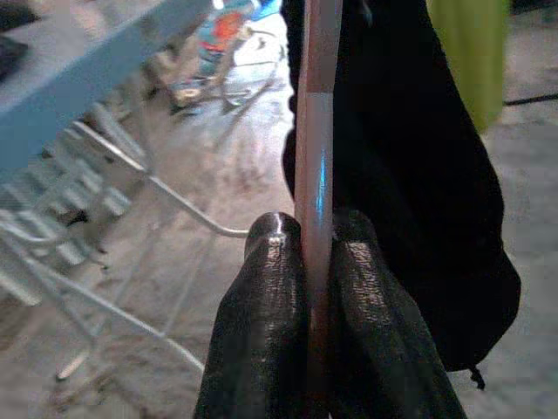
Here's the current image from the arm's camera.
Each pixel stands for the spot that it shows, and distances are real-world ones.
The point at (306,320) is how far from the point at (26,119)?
~34.0 cm

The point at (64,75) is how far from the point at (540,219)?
~101.6 cm

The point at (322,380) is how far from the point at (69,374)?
~115.2 cm

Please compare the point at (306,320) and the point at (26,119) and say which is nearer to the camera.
the point at (306,320)

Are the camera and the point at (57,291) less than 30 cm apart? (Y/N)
N

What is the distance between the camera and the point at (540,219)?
~87.8 cm

